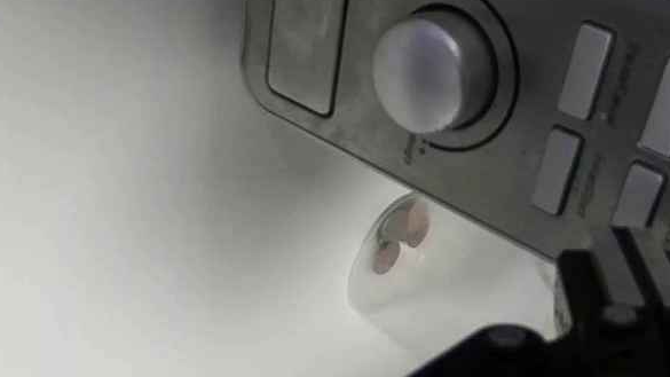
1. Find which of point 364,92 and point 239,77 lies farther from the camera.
Point 239,77
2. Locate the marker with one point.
Marker not found
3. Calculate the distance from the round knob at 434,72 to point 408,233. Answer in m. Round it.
0.23m
